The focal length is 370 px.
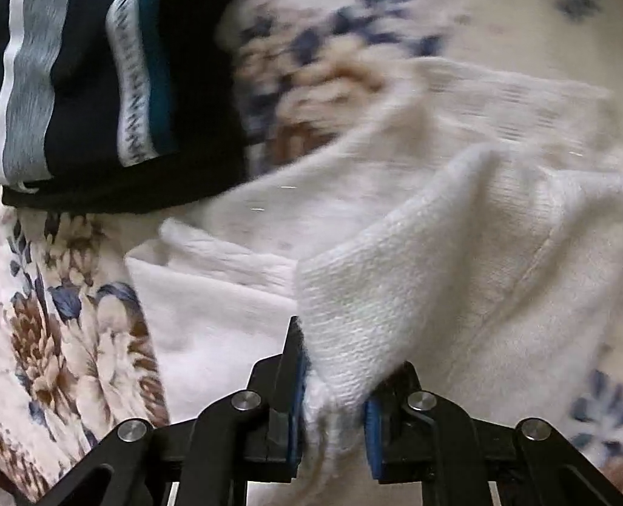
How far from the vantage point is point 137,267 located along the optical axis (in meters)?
0.273

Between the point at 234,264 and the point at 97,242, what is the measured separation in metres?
0.161

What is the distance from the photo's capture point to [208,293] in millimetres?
256

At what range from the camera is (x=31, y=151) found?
0.737 ft

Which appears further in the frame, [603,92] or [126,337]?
[126,337]

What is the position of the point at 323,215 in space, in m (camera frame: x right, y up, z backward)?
(0.008, 0.025, -0.244)

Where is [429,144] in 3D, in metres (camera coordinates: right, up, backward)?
(0.073, 0.067, -0.217)

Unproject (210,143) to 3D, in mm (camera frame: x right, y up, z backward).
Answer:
(-70, 74, -244)

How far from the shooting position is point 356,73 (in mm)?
228

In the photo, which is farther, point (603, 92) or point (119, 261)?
point (119, 261)

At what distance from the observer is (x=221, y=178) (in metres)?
0.257

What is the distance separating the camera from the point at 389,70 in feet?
0.719

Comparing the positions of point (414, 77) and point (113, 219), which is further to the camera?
point (113, 219)

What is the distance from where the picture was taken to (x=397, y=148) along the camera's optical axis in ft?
0.734

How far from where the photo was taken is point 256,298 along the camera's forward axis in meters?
0.245

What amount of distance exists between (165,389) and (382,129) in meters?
0.258

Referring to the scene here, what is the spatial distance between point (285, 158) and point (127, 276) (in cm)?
17.5

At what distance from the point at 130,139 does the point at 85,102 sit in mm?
51

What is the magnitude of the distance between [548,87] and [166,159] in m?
0.260

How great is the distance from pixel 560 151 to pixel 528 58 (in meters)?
0.067

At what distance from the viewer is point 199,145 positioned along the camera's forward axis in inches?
9.46
